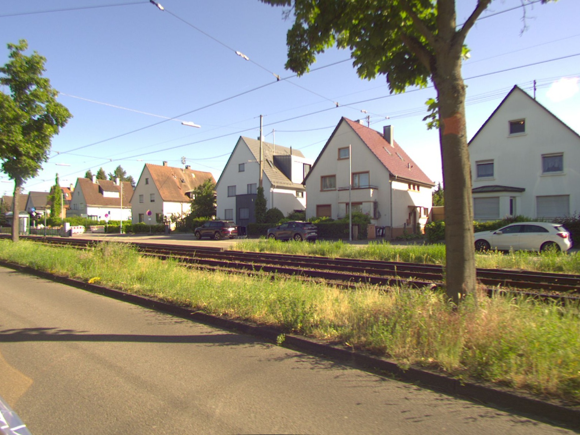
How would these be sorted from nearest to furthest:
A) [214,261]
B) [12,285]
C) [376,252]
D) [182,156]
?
[12,285]
[214,261]
[376,252]
[182,156]

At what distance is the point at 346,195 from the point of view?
3285 cm

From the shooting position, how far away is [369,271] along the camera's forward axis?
10556 mm

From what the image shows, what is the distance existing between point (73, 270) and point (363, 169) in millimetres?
27633

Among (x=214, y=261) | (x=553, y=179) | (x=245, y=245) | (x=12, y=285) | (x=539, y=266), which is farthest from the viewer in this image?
(x=553, y=179)

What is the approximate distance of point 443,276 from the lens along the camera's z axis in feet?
30.9

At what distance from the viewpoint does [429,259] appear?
41.0 feet

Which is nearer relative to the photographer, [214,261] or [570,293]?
[570,293]

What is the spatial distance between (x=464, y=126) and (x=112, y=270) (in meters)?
8.62

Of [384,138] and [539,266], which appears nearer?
[539,266]

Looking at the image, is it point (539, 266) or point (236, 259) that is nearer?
point (539, 266)

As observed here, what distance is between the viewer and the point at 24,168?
645 inches

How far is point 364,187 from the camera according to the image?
3170 centimetres

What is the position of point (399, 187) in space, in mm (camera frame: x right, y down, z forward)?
(9978, -2622, 33386)

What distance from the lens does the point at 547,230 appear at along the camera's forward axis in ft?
54.0

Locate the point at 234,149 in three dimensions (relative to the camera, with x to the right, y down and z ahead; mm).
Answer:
(-6793, -8114, 43878)

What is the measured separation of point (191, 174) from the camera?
6419 cm

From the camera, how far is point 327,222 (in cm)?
2834

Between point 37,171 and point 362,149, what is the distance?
25.2m

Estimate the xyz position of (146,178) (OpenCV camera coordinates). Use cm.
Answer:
(-2358, -623, 5835)

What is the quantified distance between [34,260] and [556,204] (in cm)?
2896

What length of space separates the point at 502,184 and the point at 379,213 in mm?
9495

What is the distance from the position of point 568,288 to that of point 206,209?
1813 inches
